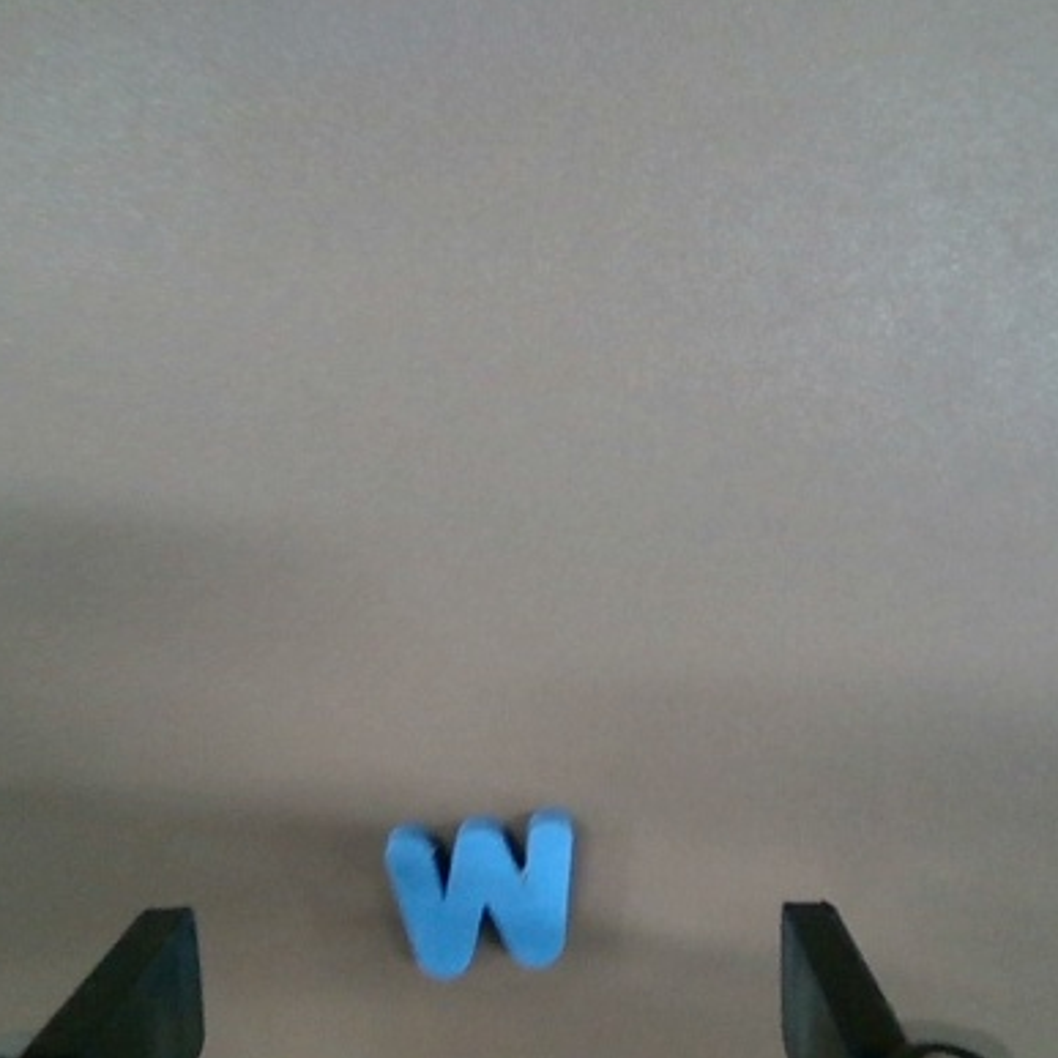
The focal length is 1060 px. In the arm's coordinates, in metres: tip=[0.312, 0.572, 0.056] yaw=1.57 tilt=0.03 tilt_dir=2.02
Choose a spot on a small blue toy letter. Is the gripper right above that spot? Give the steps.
Small blue toy letter: at (485, 878)
Going straight down, the gripper lands at: (500, 791)
Offset right in the picture ≈ -0.003 m
Offset up in the picture ≈ -0.016 m
Picture right, in the arm's axes = (cos(yaw), sin(yaw)) = (cos(1.57), sin(1.57)) = (0.001, 1.000)
Picture up, in the arm's axes = (-sin(yaw), cos(yaw)) = (-1.000, 0.001)
Move = offset right · picture right + offset up · picture up = -0.003 · (0.001, 1.000) + (-0.016) · (-1.000, 0.001) = (0.016, -0.003) m
Goal = tip + move = (0.312, 0.572) + (0.016, -0.003) = (0.328, 0.569) m
Length of the move = √(0.016² + (-0.003)²) = 0.016 m
Lined up (within 0.02 m)? 0.016 < 0.02, so yes
